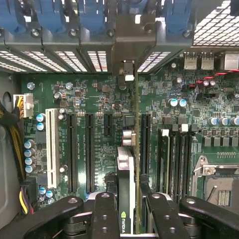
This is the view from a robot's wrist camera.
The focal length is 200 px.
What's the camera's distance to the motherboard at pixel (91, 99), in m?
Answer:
Depth: 0.216 m.
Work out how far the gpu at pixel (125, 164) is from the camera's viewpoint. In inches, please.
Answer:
It's about 5.3 in away.
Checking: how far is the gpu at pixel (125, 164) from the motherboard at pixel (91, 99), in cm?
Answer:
About 10.2 cm, straight-line.
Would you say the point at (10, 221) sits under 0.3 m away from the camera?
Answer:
Yes.
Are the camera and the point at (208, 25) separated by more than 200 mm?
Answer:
No.
